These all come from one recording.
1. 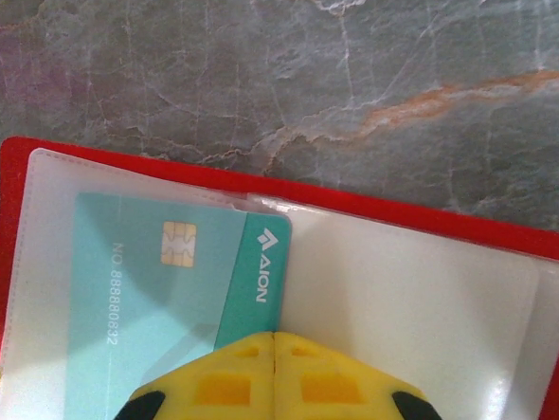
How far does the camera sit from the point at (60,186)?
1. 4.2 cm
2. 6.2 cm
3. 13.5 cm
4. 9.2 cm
4. 9.2 cm
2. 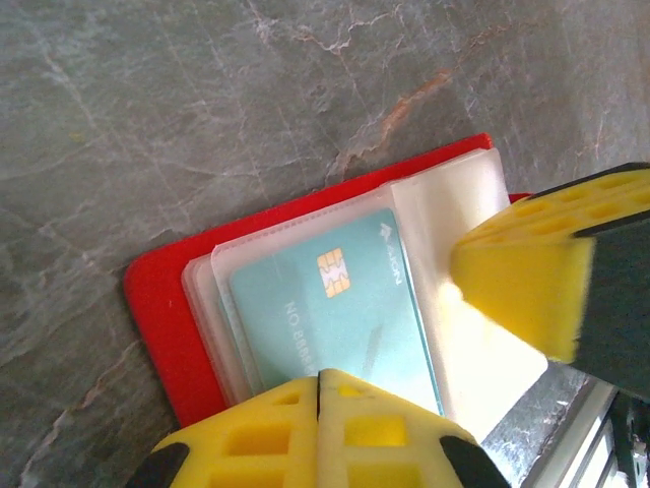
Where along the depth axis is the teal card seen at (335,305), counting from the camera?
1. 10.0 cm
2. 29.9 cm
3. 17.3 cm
1. 10.0 cm
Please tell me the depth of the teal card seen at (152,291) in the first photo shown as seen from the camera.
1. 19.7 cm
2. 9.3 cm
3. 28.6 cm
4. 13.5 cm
2. 9.3 cm
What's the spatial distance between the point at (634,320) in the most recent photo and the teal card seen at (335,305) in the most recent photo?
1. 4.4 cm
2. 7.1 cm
2. 7.1 cm
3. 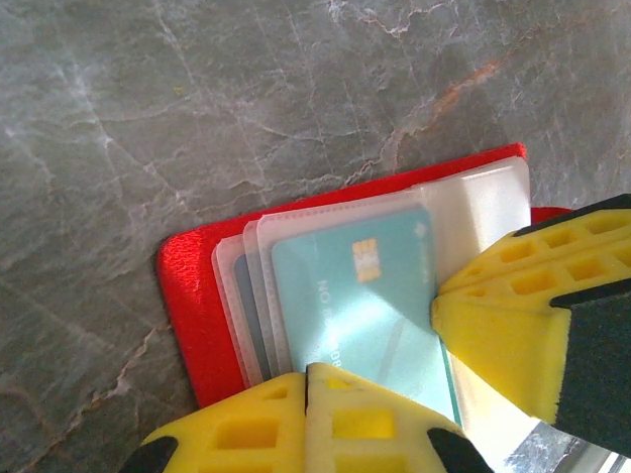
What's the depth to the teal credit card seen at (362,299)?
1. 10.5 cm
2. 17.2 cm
1. 10.5 cm
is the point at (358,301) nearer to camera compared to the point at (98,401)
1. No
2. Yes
1. No
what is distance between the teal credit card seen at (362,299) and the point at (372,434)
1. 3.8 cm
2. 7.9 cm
1. 3.8 cm
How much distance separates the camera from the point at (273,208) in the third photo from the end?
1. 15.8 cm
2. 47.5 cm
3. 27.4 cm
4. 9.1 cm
4. 9.1 cm
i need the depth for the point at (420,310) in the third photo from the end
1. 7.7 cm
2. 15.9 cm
1. 7.7 cm
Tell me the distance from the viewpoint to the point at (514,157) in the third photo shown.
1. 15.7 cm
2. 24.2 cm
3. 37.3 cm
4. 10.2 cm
1. 15.7 cm
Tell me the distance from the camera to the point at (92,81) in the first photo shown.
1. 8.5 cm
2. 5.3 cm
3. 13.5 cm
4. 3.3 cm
3. 13.5 cm
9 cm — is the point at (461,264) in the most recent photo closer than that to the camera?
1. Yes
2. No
2. No
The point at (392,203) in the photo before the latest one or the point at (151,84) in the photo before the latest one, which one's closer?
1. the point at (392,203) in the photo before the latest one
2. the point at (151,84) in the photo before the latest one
2. the point at (151,84) in the photo before the latest one
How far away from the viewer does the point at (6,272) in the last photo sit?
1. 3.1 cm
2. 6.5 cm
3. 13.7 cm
2. 6.5 cm
